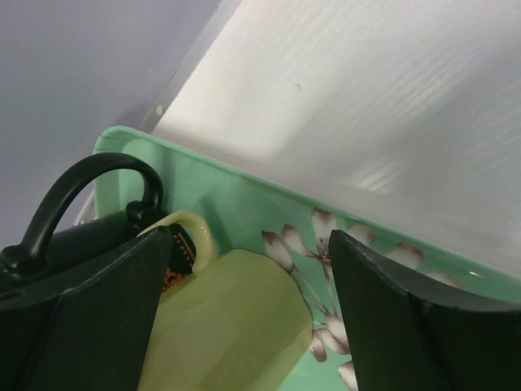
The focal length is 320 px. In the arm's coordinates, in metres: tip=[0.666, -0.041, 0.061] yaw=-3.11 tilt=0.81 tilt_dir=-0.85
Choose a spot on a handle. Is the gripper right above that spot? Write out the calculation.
Handle: at (189, 219)
Where the gripper would land: (286, 214)
Error right in the picture ≈ -0.055 m
Error up in the picture ≈ -0.008 m
Picture right, in the arm's axes = (cos(yaw), sin(yaw)) = (cos(-3.11), sin(-3.11)) = (-1.000, -0.032)
Picture up, in the arm's axes = (-sin(yaw), cos(yaw)) = (0.032, -1.000)
Move = error right × picture right + error up × picture up = -0.055 × (-1.000, -0.032) + (-0.008) × (0.032, -1.000) = (0.055, 0.010) m
New position = tip + move = (0.666, -0.041) + (0.055, 0.010) = (0.721, -0.031) m
Distance to move = √(0.055² + 0.010²) = 0.056 m
Lined up (within 0.02 m)? 0.056 ≥ 0.02, so no
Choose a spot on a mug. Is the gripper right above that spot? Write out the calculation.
Mug: at (232, 327)
Where the gripper would land: (286, 214)
Error right in the picture ≈ 0.003 m
Error up in the picture ≈ -0.039 m
Picture right, in the arm's axes = (cos(yaw), sin(yaw)) = (cos(-3.11), sin(-3.11)) = (-1.000, -0.032)
Picture up, in the arm's axes = (-sin(yaw), cos(yaw)) = (0.032, -1.000)
Move = error right × picture right + error up × picture up = 0.003 × (-1.000, -0.032) + (-0.039) × (0.032, -1.000) = (-0.004, 0.039) m
New position = tip + move = (0.666, -0.041) + (-0.004, 0.039) = (0.662, -0.002) m
Distance to move = √((-0.004)² + 0.039²) = 0.039 m
Lined up (within 0.02 m)? 0.039 ≥ 0.02, so no
